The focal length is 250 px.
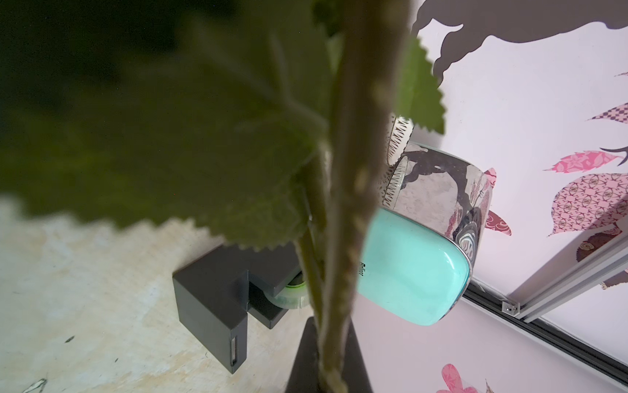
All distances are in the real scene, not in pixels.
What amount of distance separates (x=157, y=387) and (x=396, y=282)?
0.293 meters

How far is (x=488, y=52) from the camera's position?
0.360 meters

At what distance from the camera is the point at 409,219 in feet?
0.958

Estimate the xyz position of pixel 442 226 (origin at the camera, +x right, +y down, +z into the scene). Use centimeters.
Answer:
(15.2, 3.3, 28.5)

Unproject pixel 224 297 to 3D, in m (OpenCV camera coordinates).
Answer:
(-0.055, 0.058, 0.156)

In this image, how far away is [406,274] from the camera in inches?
13.07

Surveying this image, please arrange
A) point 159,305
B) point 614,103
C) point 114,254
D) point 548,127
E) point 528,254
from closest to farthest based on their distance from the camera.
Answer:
point 114,254 → point 159,305 → point 614,103 → point 548,127 → point 528,254

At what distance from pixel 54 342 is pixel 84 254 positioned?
0.043 m

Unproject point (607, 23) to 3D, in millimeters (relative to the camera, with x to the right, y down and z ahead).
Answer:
(351, -194, 275)

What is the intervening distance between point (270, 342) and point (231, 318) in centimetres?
24.3

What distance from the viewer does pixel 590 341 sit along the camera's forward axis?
57.1 cm

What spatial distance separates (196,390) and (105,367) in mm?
119

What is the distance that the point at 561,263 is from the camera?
1.664 feet

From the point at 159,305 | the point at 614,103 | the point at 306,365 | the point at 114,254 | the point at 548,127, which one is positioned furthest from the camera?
the point at 548,127

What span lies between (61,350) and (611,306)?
83.1cm

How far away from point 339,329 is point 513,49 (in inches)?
18.06

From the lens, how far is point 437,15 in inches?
14.23

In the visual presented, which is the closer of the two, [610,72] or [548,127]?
[610,72]

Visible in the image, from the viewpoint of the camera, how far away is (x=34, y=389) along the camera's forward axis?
0.123 metres

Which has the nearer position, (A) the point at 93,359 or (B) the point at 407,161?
(A) the point at 93,359

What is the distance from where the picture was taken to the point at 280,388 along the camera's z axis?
1.572 feet

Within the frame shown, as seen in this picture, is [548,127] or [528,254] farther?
[528,254]

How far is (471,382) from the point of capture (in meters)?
0.587
